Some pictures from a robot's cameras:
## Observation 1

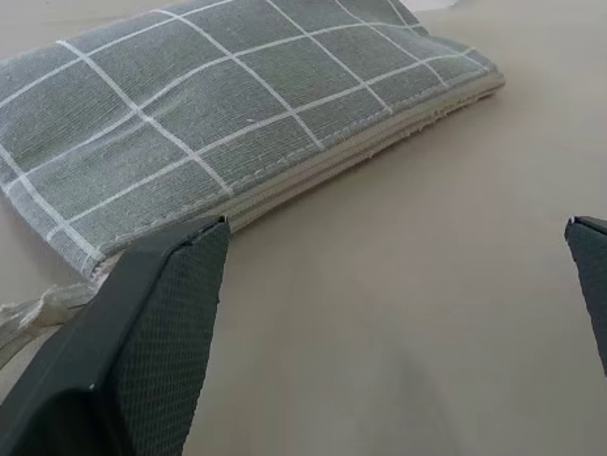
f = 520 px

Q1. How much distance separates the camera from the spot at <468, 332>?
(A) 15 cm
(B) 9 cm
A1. A

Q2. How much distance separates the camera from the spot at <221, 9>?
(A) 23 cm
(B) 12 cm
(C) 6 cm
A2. A

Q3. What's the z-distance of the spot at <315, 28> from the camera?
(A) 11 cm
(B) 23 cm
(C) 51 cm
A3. B

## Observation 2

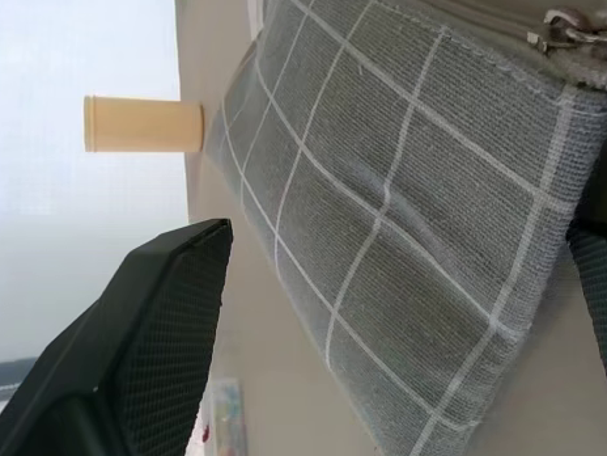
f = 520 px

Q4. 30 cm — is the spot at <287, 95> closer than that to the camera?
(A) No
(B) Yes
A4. B

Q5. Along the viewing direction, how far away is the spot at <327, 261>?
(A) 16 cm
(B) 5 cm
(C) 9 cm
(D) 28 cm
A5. A

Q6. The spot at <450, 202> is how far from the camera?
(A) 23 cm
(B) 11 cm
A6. B

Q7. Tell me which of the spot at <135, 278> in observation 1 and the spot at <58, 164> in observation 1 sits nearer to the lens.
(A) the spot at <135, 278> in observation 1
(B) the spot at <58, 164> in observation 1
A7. A

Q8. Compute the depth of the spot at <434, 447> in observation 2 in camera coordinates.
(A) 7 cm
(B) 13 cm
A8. B

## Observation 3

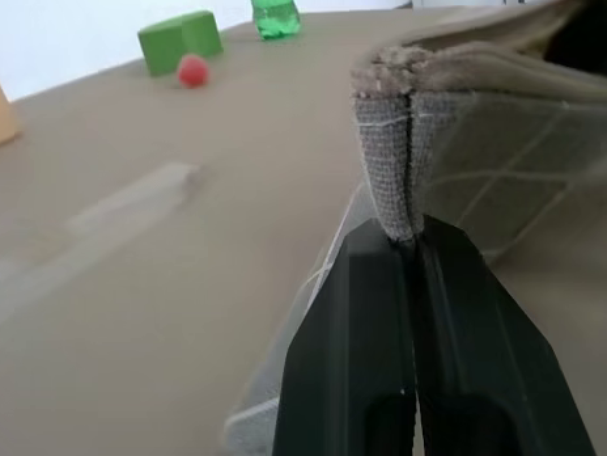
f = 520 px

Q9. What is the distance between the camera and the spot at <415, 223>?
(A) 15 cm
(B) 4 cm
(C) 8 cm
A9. C

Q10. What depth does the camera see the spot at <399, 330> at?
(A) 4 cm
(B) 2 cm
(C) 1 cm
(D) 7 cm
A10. D

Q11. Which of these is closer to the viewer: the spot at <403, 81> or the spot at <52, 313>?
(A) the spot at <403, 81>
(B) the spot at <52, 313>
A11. A

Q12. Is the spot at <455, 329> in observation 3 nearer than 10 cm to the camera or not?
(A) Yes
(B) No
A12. A

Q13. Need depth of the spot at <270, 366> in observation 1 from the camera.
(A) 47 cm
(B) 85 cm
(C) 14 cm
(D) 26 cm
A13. C

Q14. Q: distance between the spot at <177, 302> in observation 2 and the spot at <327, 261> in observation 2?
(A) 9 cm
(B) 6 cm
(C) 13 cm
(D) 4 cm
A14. A

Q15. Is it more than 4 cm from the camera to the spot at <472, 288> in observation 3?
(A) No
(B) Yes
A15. B

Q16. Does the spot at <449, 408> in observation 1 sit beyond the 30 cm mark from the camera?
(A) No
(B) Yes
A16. A

